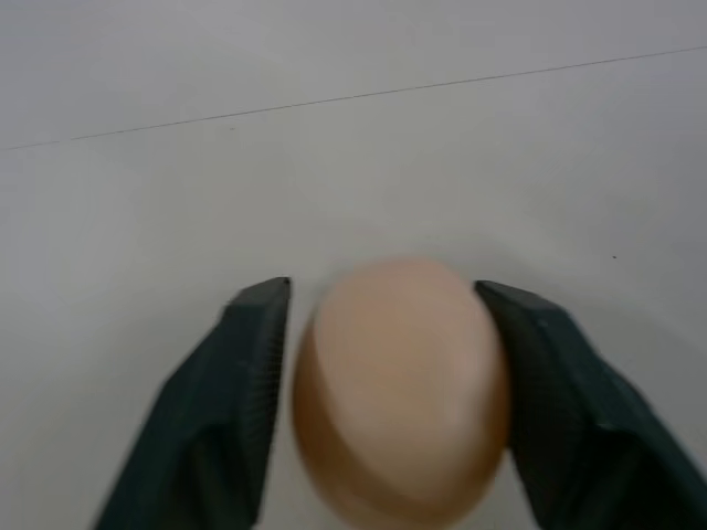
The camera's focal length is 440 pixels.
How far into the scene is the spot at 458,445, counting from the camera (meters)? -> 0.067
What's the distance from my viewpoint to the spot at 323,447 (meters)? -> 0.072
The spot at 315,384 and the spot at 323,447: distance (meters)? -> 0.010
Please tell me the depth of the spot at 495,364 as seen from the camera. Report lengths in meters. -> 0.075
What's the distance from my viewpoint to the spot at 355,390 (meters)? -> 0.071
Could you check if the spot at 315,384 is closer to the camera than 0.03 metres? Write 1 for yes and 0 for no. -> 0
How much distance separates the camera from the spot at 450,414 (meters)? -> 0.068
